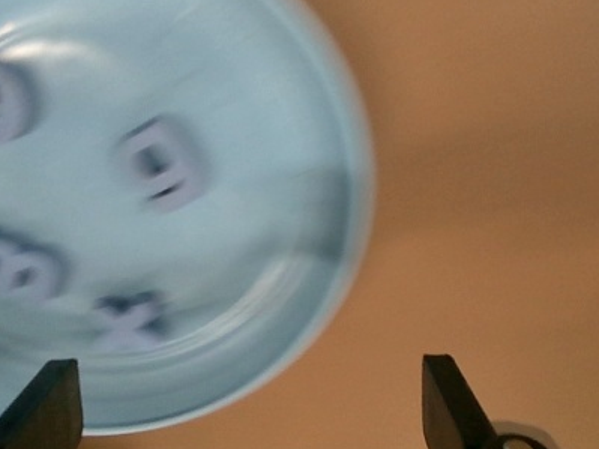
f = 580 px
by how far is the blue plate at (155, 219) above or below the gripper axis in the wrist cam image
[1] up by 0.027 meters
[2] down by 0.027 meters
[1] up by 0.027 meters
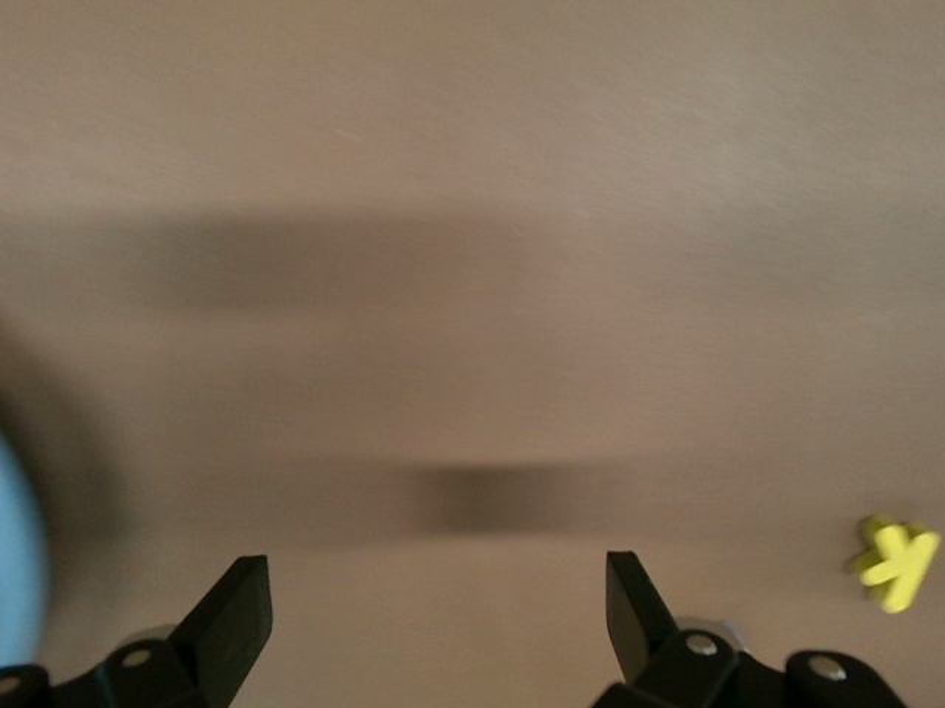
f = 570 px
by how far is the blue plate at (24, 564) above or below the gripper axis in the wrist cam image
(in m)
down by 0.013 meters
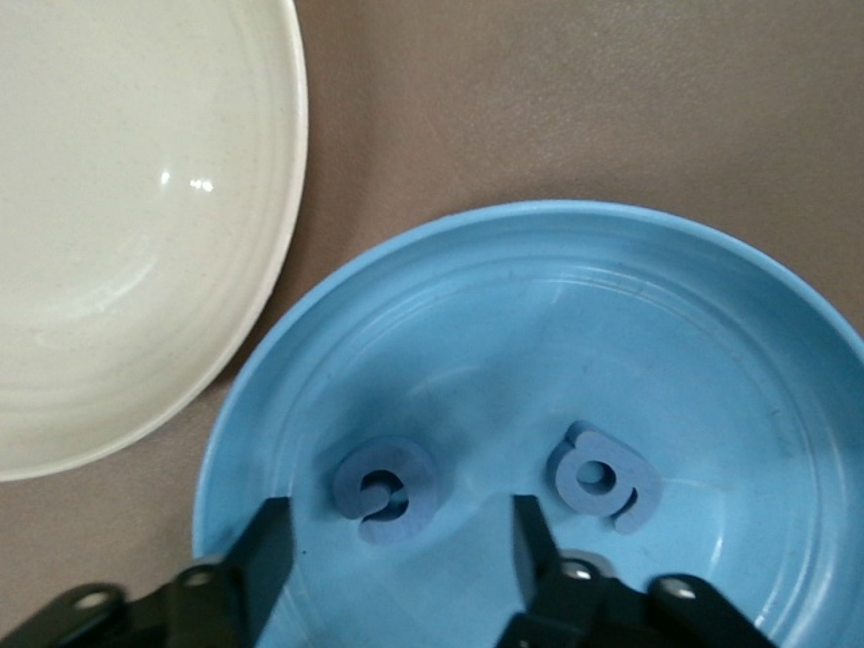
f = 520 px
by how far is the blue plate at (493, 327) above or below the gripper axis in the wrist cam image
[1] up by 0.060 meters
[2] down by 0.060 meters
[1] up by 0.060 meters
